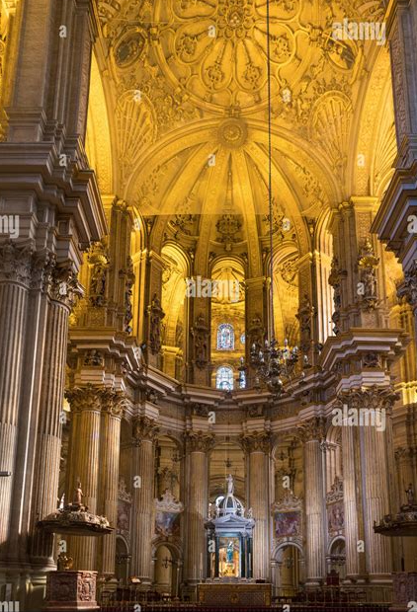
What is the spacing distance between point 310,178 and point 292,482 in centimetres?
1244

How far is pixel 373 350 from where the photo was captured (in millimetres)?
25869

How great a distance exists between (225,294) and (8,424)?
77.5 ft

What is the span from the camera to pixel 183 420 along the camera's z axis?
104 ft

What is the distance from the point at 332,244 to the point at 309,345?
4171 millimetres

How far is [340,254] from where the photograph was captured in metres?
28.8

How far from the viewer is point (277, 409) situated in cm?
3205

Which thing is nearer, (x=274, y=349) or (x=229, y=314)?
(x=274, y=349)

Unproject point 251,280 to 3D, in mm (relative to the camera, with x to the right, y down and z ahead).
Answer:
(1877, -1100, 34564)

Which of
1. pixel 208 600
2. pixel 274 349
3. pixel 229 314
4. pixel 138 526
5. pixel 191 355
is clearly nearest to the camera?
pixel 274 349

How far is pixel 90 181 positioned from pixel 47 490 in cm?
705

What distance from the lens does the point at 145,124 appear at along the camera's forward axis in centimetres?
3023

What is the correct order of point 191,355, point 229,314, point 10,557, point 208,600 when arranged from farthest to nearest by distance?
point 229,314
point 191,355
point 208,600
point 10,557

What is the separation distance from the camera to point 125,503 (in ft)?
90.9

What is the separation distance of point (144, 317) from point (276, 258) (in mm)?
7379

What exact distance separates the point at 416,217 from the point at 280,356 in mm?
4786

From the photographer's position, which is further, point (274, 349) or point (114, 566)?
point (114, 566)

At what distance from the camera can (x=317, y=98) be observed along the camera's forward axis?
2973 centimetres

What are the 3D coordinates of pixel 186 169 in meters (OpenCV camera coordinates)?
(-0.92, -5.68, 32.93)

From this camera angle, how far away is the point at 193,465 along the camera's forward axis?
102 ft

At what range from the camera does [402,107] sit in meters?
19.9

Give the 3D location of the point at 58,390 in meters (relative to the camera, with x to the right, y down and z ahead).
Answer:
(-3.32, 1.87, 17.55)

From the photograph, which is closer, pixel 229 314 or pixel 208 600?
pixel 208 600
